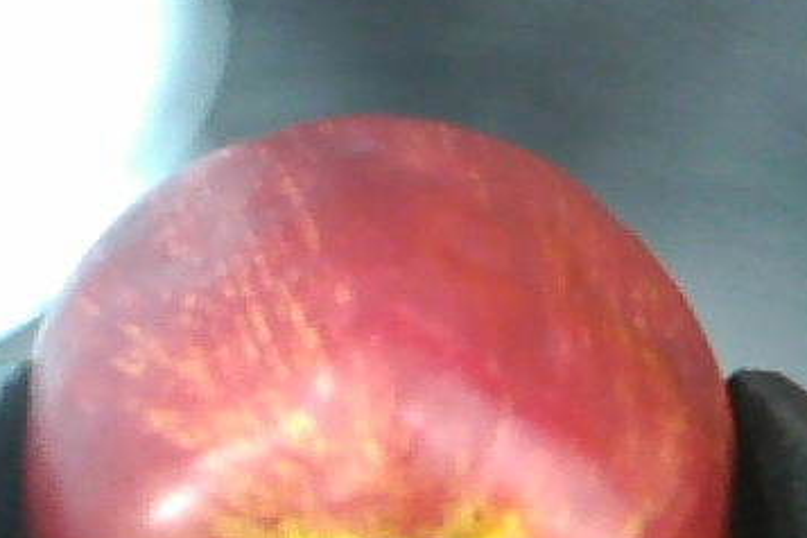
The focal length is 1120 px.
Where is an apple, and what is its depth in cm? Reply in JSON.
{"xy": [380, 412], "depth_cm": 9.0}
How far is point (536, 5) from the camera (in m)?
0.285
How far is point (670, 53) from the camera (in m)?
0.292
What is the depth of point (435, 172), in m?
0.106
